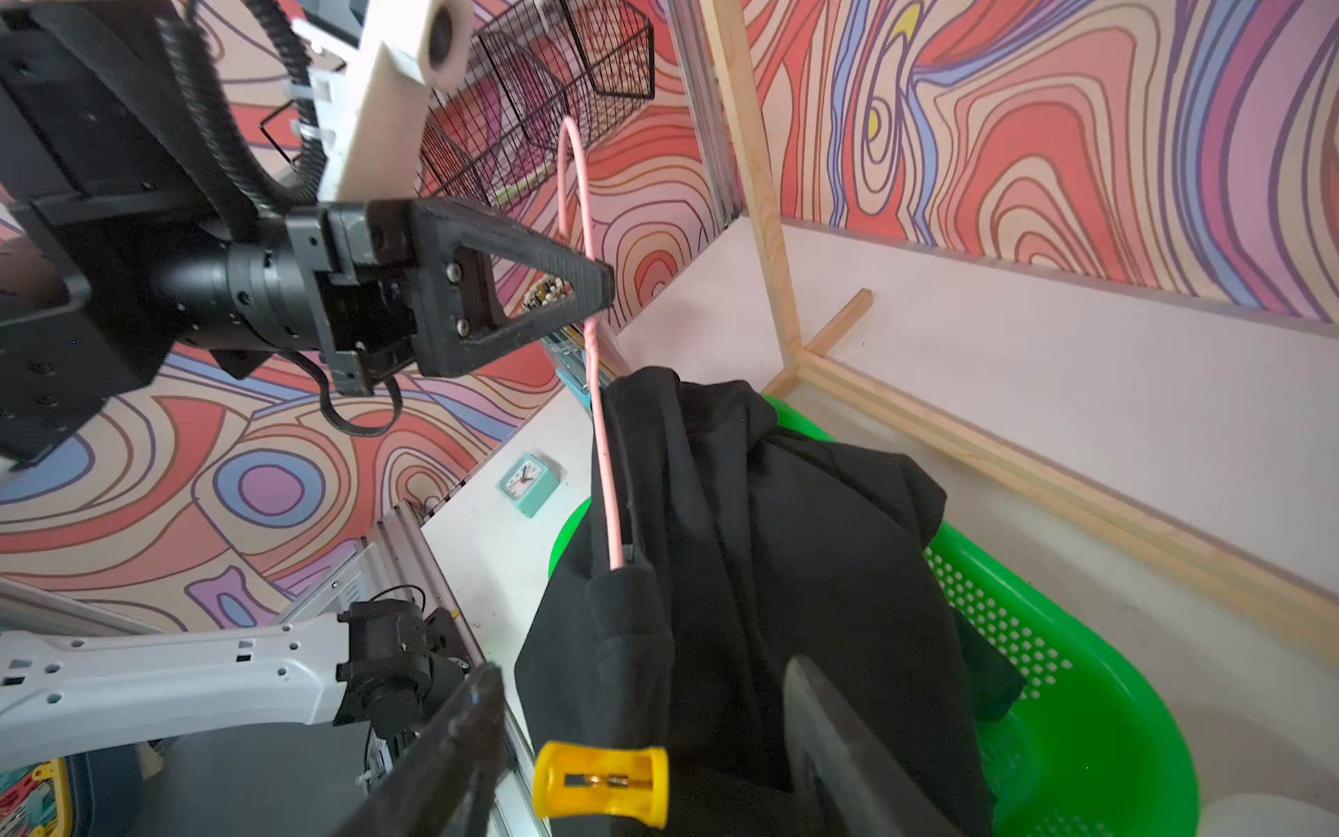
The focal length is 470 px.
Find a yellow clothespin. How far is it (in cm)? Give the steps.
Position in the image: (588, 780)
Endpoints: (534, 781), (668, 788)
Size in the image = sqrt((668 - 534)**2 + (788 - 781)**2) = 134 px
True size ~ 3.1 cm
Depth = focal length * true size / size in the image = 470 * 3.1 / 134 = 10.9 cm
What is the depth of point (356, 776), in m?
0.474
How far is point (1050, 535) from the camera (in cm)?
38.5
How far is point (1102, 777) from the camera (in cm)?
25.7
